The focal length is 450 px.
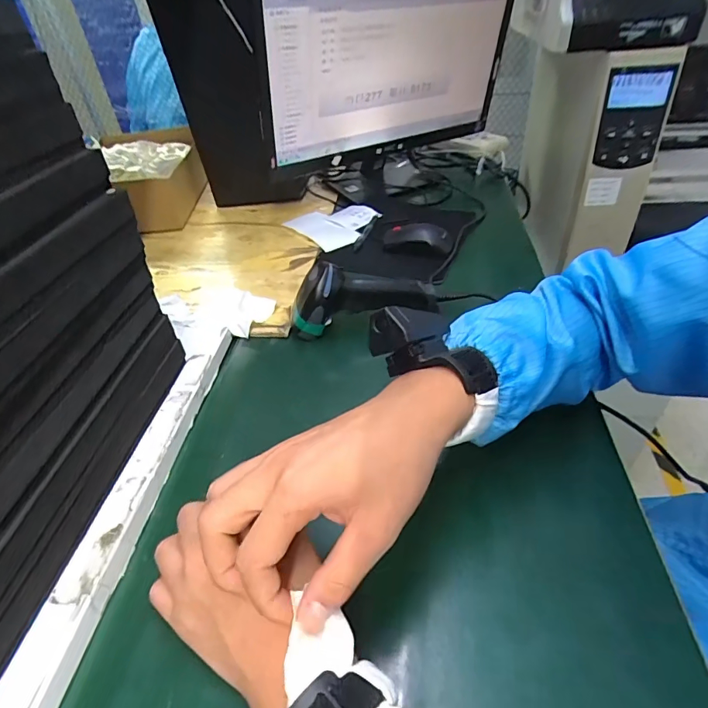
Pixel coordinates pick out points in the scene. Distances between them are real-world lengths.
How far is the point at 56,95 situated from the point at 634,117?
68.2cm

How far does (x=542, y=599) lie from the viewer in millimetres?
301

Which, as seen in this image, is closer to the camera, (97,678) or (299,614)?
(299,614)

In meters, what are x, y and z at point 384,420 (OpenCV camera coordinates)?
(0.018, 0.039, 0.264)

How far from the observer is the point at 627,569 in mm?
308

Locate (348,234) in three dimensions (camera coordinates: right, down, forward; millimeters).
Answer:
(-9, -205, 762)

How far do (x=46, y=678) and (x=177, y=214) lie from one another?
0.72m

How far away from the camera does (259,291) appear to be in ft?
2.02

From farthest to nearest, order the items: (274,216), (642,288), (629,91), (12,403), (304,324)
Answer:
(274,216), (629,91), (304,324), (642,288), (12,403)

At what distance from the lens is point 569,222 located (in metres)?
0.79

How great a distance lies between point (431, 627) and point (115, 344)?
1.051 feet

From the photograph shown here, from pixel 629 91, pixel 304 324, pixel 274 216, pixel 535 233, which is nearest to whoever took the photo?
pixel 304 324

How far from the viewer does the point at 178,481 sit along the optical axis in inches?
14.98

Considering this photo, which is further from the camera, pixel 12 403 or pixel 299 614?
pixel 12 403

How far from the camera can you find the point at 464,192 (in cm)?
85.4

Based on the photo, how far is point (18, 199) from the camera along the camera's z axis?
0.948 ft

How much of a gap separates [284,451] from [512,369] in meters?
0.17

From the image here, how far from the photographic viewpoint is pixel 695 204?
684mm

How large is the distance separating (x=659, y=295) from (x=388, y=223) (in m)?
0.52

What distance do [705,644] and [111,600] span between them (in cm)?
44.5

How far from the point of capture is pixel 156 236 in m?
0.79

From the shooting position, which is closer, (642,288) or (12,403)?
(12,403)

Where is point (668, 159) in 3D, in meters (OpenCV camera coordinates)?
(0.479, -0.297, 0.681)
